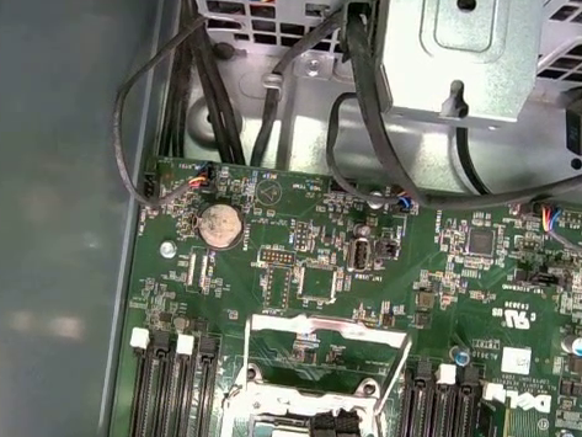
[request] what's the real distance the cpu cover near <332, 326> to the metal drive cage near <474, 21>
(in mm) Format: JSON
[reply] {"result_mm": 137}
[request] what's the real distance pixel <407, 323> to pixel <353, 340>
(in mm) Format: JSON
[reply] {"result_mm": 27}
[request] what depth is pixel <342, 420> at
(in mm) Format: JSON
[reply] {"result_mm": 149}
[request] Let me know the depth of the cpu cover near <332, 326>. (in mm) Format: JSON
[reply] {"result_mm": 225}
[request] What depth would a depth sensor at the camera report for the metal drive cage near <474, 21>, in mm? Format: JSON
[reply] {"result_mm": 155}
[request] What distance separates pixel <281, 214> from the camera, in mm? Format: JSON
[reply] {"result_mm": 232}
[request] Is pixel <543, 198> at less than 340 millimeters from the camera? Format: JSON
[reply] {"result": true}
